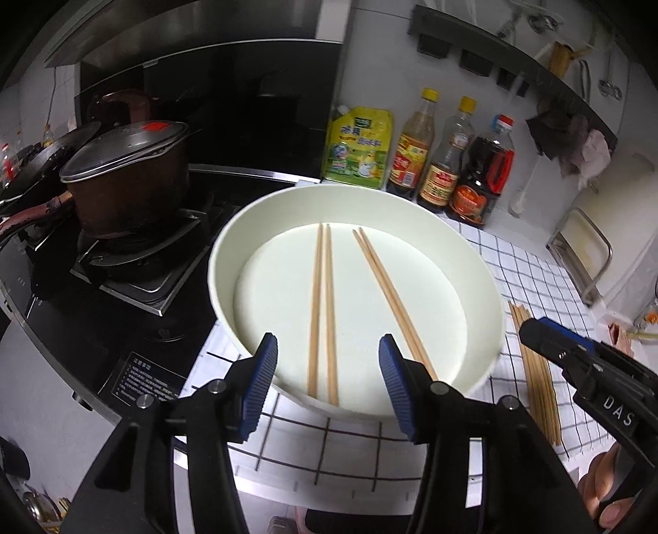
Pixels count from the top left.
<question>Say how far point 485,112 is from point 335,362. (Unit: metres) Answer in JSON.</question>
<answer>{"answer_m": 0.551}</answer>
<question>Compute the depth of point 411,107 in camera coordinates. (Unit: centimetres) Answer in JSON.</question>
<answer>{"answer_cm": 41.3}</answer>
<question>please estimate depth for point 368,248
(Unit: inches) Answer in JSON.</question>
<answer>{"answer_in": 12.5}</answer>
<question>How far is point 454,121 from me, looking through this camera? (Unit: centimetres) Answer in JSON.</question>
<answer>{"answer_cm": 36.1}</answer>
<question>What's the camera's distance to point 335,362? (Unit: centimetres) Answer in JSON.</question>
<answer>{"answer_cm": 20.7}</answer>
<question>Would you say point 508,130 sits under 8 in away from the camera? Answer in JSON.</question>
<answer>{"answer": false}</answer>
